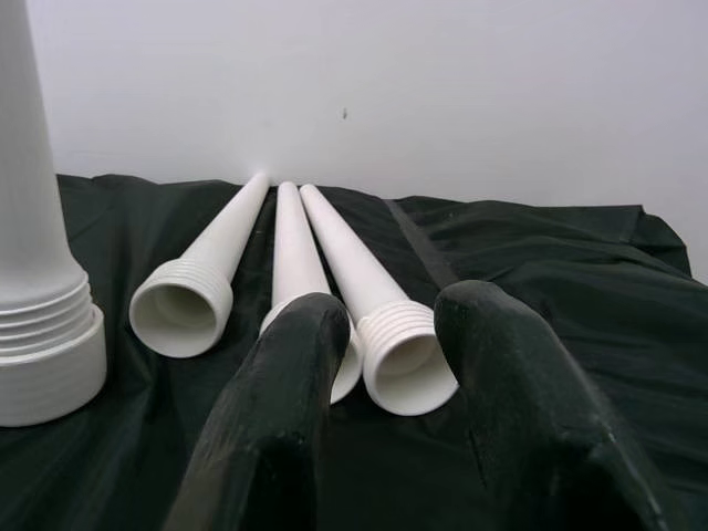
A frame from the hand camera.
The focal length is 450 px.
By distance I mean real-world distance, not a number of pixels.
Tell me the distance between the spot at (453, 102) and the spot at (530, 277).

Around 32 cm.

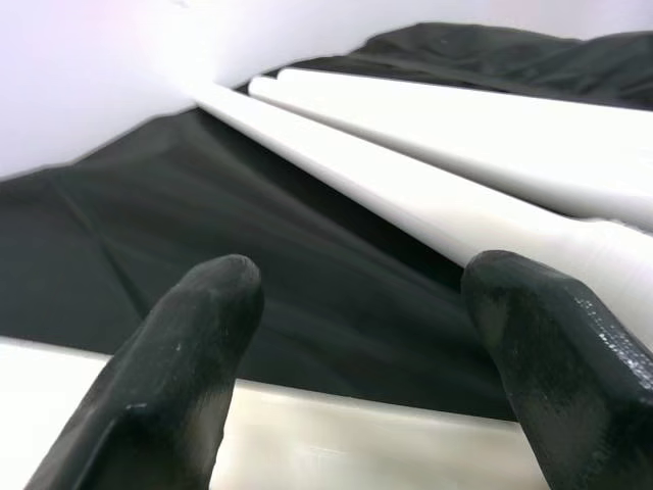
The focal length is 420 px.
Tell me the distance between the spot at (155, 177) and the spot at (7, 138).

Around 14 cm.

